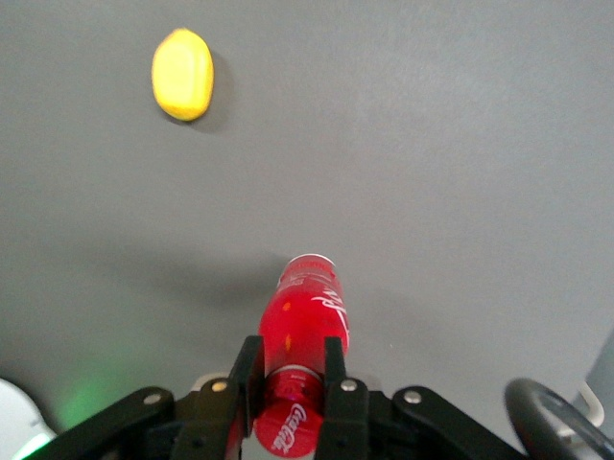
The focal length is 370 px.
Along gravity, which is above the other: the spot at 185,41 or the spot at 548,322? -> The spot at 185,41.
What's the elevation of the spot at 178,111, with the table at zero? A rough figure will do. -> 3 centimetres.
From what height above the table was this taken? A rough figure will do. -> 40 centimetres.
